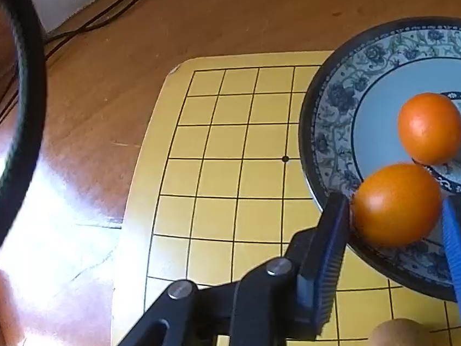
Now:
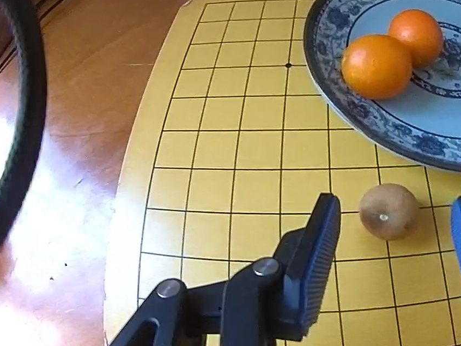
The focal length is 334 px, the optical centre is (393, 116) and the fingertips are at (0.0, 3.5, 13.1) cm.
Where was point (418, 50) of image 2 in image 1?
[435, 148]
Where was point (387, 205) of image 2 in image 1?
out of view
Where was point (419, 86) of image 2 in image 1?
[438, 185]
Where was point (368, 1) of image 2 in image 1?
[376, 71]
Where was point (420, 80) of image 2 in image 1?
[438, 176]
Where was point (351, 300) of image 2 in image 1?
out of view
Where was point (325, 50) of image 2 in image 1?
[325, 145]
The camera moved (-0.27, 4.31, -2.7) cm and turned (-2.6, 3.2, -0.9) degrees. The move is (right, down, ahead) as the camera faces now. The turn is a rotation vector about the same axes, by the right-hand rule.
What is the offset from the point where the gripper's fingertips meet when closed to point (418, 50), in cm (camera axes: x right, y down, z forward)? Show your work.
In image 1: (435, 148)
Lens distortion: small
Without the rotation = (435, 148) rotated by (2.6, -3.2, 0.9) degrees = (416, 133)
Parallax in y = 133 - 50 = 83 px
Pixels from centre = 133 - 116 = 17 px
Depth = (focal length × move down - pixels from centre × move ahead) / parallax = (334 × 4.31 - 17 × (-2.7)) / 83 = (1439.54 - (-45.9)) / 83 = 1485.44 / 83 = 17.9 cm
Right of the camera = (x - centre x) × depth / focal length = (418 - 393) × 17.9 / 334 = 1.3 cm
Down from the camera = (y - centre y) × depth / focal length = (50 - 116) × 17.9 / 334 = -3.5 cm
Offset = (right, down, depth) - fingertips = (1.3, -3.5, 17.9) - (0.0, 3.5, 13.1) = (1.3, -7.0, 4.8) cm
Would closing now pinch that exact spot? no
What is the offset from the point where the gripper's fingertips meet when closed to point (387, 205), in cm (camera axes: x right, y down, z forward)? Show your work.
In image 1: out of view, so can't triangulate
Depth by eye ≈ 12.7 cm
Right of the camera = (x - centre x) × depth / focal length = (387 - 393) × 12.7 / 334 = -0.2 cm
Down from the camera = (y - centre y) × depth / focal length = (205 - 116) × 12.7 / 334 = 3.4 cm
Offset = (right, down, depth) - fingertips = (-0.2, 3.4, 12.7) - (0.0, 3.5, 13.1) = (-0.2, -0.1, -0.4) cm
Would closing now pinch that exact spot? yes
